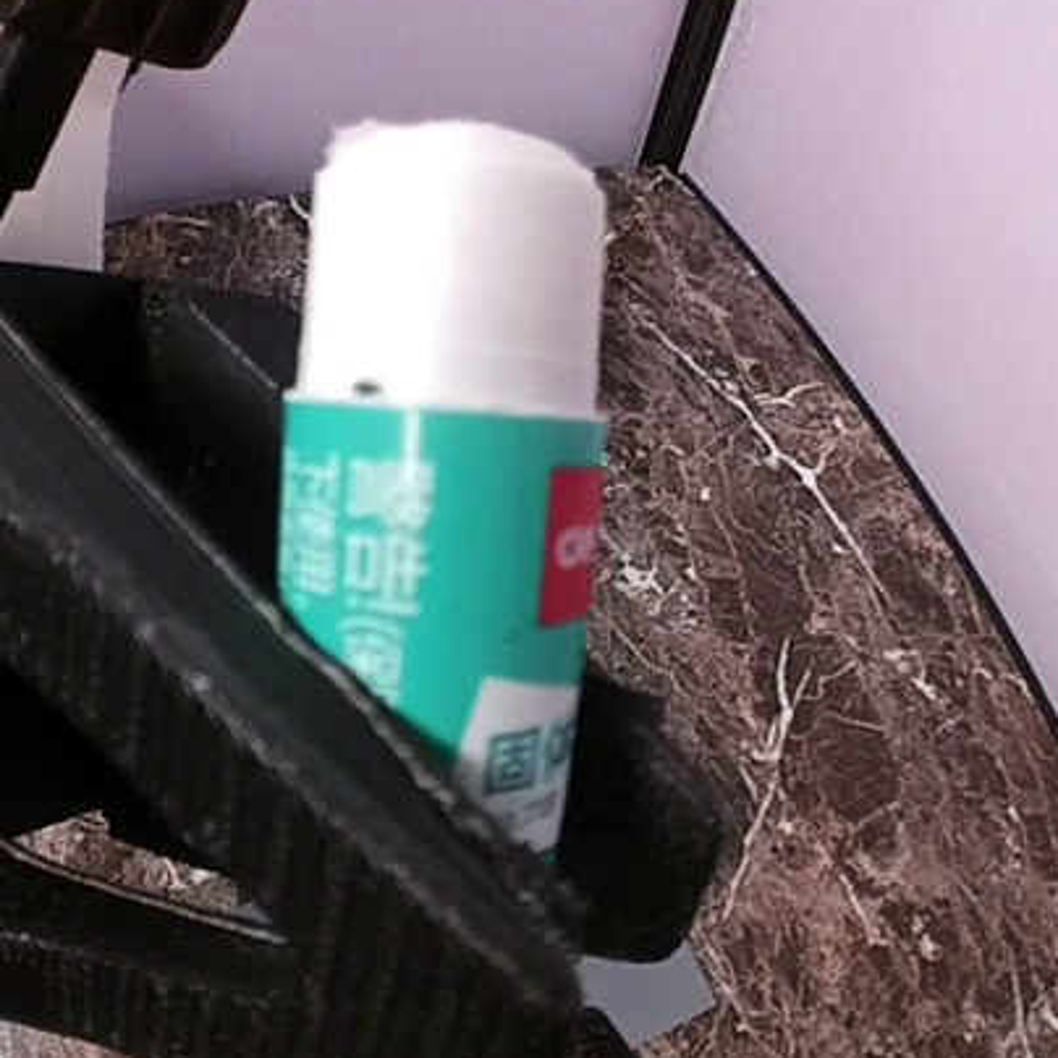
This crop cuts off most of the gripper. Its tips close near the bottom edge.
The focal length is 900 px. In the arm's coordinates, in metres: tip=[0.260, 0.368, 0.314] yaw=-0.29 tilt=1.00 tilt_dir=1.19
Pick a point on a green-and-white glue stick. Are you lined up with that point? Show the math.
Green-and-white glue stick: pixel (441, 566)
Going straight down, the gripper lands at: (418, 1049)
Error right in the image ≈ -0.007 m (as if seen from straight overhead; perspective puts the point's pixel right of the landing spot)
Error up in the image ≈ 0.022 m
Image right, in the arm's axes = (cos(yaw), sin(yaw)) = (cos(-0.29), sin(-0.29)) = (0.958, -0.286)
Image up, in the arm's axes = (-sin(yaw), cos(yaw)) = (0.286, 0.958)
Move = error right · image right + error up · image up = -0.007 · (0.958, -0.286) + 0.022 · (0.286, 0.958) = (0.000, 0.023) m
New position = tip + move = (0.260, 0.368) + (0.000, 0.023) = (0.260, 0.391) m
Distance to move = √(0.000² + 0.023²) = 0.023 m
Lined up (within 0.02 m)? 0.023 ≥ 0.02, so no
